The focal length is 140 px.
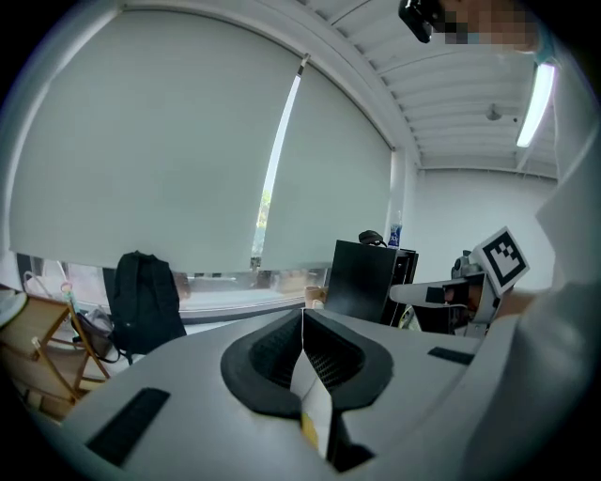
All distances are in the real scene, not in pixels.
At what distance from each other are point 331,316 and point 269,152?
3.069ft

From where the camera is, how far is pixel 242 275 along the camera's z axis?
1.145 meters

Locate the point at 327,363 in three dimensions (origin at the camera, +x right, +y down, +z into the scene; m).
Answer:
(0.017, 0.085, 0.077)

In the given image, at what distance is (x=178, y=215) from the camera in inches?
21.81

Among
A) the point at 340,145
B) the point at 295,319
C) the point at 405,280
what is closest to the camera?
the point at 295,319

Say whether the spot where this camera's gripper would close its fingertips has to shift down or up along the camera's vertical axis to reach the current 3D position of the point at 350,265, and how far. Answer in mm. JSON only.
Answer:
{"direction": "down", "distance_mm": 97}

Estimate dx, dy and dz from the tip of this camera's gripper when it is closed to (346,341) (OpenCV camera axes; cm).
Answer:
(1.6, 0.2, -4.6)

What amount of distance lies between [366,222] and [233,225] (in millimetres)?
1392

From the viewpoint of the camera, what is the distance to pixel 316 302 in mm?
993

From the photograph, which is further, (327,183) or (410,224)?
(410,224)

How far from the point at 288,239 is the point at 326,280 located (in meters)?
0.884

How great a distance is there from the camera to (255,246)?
84.4 centimetres

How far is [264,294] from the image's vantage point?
1222 millimetres

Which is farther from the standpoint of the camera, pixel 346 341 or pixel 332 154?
pixel 332 154

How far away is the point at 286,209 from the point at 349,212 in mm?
699

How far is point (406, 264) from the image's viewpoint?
0.809 metres

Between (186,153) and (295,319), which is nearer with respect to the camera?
(295,319)

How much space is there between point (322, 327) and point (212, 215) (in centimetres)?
77.0

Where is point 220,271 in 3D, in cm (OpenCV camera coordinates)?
(-46.5, 18.8, 72.9)

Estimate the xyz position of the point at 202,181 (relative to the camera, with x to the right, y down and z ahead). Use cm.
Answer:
(-49.9, -28.7, 59.6)

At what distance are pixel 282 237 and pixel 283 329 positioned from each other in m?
0.829

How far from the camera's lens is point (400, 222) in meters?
0.774

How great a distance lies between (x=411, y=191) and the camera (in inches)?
84.02

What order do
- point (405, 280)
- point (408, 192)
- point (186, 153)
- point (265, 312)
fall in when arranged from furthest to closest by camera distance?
point (408, 192) → point (265, 312) → point (405, 280) → point (186, 153)

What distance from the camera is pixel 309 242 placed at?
41.17 inches

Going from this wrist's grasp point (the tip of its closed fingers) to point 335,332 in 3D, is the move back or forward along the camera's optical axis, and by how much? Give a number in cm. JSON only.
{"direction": "back", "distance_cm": 3.8}

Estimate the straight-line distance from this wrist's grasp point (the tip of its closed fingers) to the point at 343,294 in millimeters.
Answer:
766
